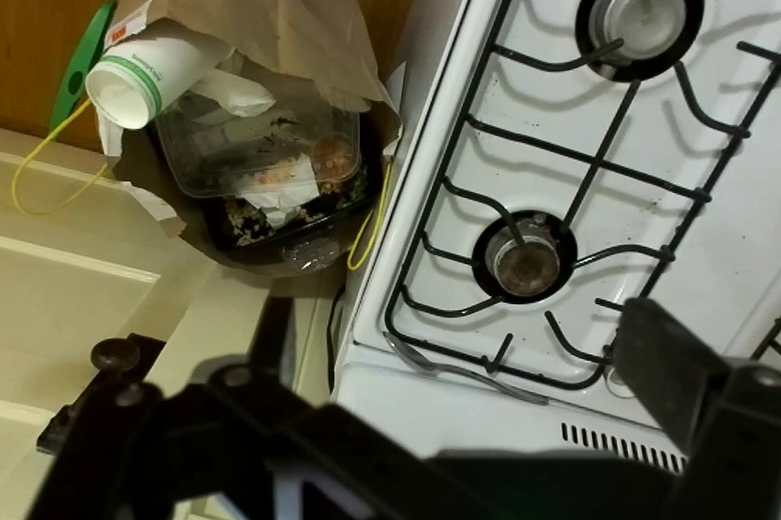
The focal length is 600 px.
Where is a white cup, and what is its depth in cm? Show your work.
Location: (150, 69)
Opposite edges: (98, 111), (194, 31)
Size in the image = √((194 - 98)² + (111 - 31)²) = 125 px
Actual size ≈ 11.7 cm
Depth = focal length × actual size / size in the image = 600 × 11.7 / 125 = 56.2 cm
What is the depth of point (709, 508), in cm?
7.4
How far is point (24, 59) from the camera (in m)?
1.36
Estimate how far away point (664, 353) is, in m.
0.14
